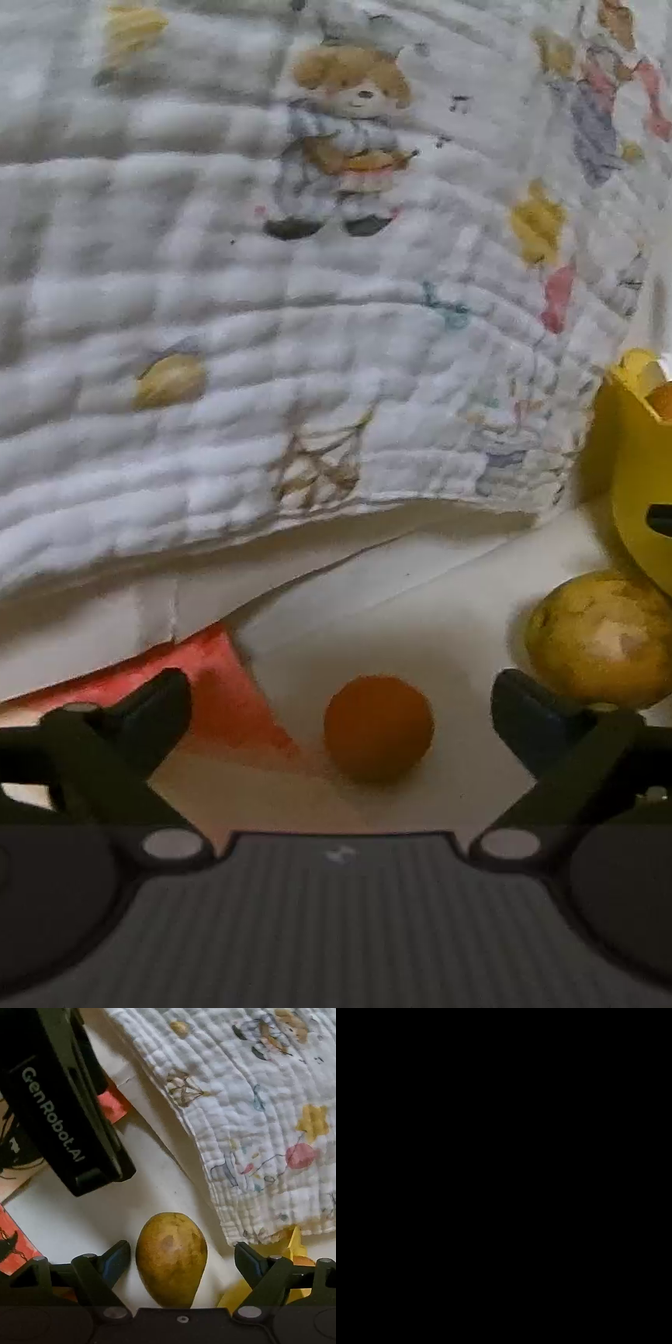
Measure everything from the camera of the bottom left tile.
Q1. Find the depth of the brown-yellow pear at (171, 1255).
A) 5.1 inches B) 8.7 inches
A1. A

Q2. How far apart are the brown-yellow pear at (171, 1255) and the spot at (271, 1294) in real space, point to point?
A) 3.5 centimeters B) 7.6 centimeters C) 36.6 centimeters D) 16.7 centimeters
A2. B

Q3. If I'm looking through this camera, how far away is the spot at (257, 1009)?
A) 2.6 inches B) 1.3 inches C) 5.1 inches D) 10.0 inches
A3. C

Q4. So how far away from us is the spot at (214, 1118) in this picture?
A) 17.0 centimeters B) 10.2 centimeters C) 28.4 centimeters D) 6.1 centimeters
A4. A

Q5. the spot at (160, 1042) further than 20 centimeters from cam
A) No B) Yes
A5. A

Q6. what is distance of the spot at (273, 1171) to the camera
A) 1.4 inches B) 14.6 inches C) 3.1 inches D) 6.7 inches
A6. D

